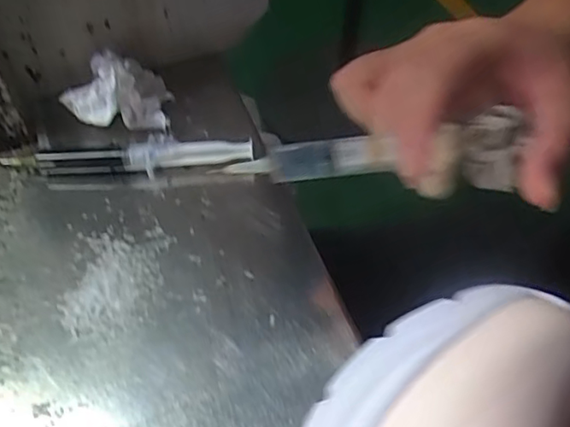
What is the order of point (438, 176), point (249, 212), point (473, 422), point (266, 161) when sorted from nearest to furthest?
point (473, 422), point (438, 176), point (266, 161), point (249, 212)

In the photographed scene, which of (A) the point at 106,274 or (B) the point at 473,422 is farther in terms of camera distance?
(A) the point at 106,274

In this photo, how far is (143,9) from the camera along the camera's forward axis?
0.41 metres

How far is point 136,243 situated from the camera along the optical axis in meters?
0.37

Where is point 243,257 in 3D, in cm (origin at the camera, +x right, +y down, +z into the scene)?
(-2.6, 2.7, 36.4)

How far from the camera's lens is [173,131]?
16.54 inches

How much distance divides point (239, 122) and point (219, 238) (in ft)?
0.34

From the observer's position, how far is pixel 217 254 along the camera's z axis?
1.199 ft

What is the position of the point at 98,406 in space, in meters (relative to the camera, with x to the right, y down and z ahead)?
(-0.098, 0.102, 0.310)

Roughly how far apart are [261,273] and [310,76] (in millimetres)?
917

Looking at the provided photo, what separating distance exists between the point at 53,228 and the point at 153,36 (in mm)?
161

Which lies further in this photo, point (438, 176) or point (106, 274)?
point (106, 274)

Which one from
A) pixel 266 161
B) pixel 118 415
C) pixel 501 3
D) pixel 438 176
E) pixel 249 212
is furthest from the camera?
pixel 501 3

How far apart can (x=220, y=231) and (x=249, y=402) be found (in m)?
0.11

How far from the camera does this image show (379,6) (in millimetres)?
1669

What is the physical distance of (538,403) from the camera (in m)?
0.19

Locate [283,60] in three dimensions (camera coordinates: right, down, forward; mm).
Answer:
(-3, -292, 1127)

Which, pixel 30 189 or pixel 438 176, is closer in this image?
pixel 438 176

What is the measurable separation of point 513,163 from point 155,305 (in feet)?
0.69

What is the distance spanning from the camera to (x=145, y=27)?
16.73 inches

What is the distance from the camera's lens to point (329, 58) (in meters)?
1.22

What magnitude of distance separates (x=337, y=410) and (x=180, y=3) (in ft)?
1.04

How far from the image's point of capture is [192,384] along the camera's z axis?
0.32 metres
